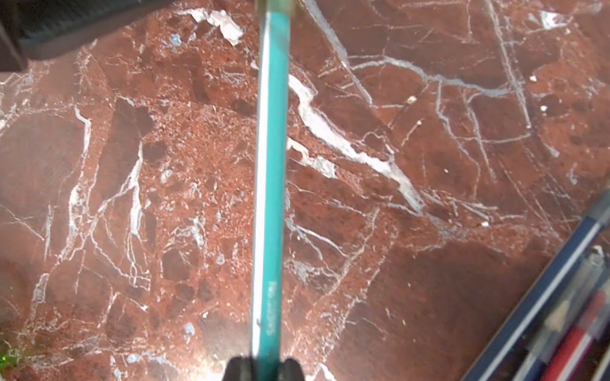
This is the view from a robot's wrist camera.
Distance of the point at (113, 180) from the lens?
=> 9.6 inches.
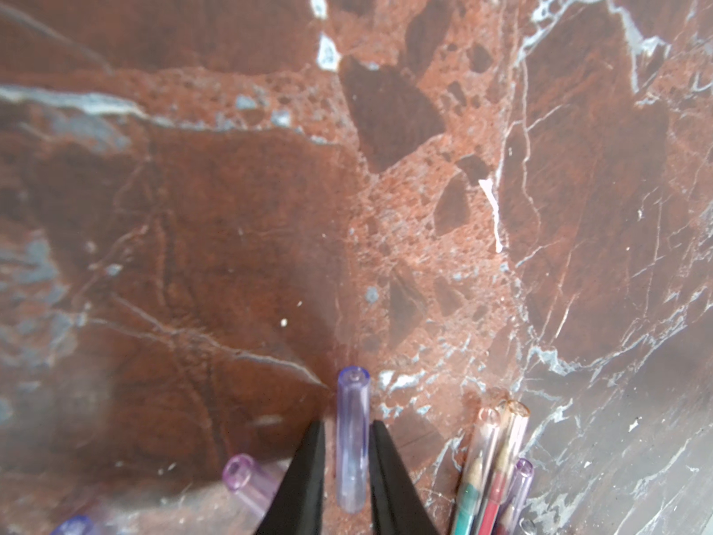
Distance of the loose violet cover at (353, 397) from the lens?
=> 3.7 inches.
